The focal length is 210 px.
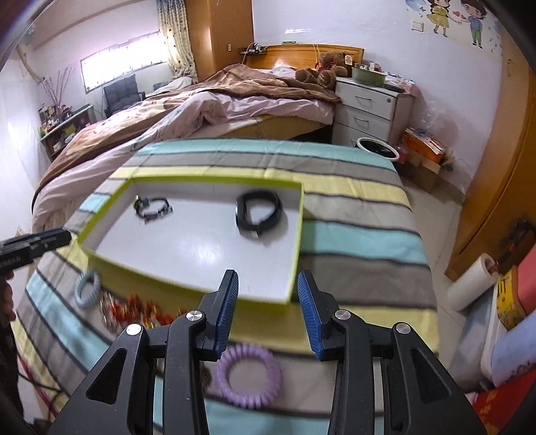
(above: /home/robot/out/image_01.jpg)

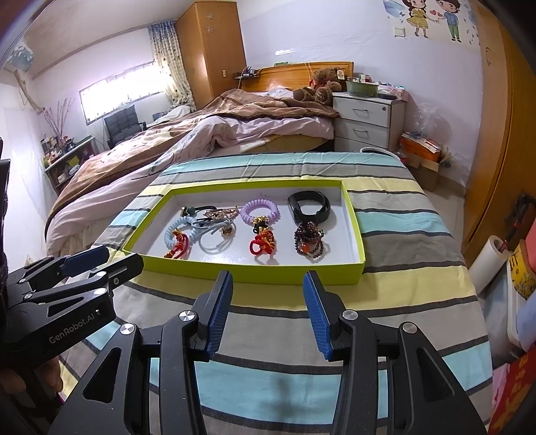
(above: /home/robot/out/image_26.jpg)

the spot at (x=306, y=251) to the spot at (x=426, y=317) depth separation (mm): 83
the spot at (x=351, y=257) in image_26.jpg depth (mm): 211
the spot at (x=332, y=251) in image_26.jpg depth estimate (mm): 222
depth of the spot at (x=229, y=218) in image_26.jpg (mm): 285
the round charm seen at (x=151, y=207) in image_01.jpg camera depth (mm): 274
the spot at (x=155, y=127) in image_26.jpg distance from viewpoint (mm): 1708
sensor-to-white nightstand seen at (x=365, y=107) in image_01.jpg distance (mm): 938
